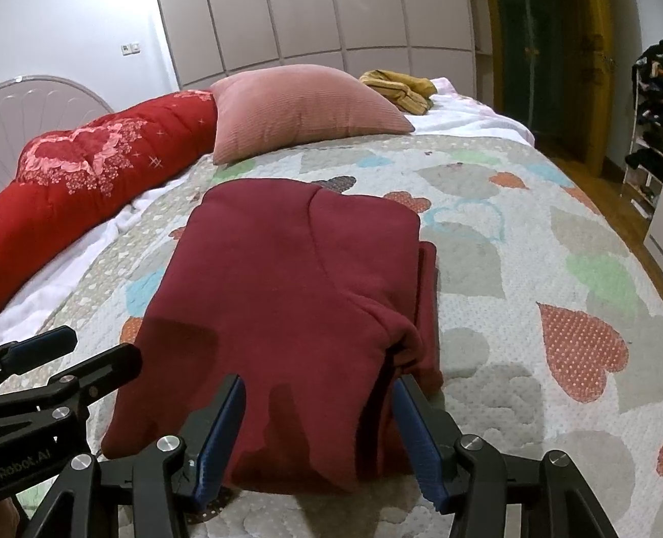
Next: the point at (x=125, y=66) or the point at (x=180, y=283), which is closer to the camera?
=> The point at (x=180, y=283), by the look of it.
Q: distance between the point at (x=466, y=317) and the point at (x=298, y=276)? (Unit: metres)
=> Roughly 0.133 metres in a straight line.
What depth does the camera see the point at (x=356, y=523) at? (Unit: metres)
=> The depth is 0.124 metres.
